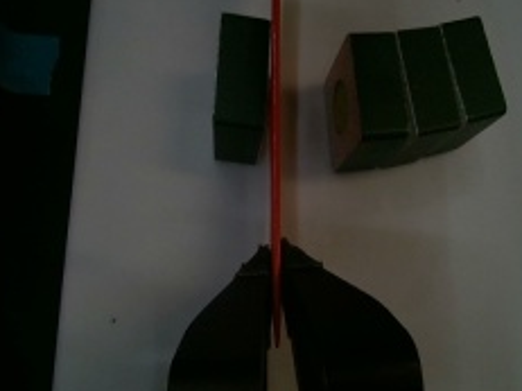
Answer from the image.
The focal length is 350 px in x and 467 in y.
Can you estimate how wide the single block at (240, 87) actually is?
Around 1.7 cm
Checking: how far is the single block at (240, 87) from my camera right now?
Around 12.0 cm
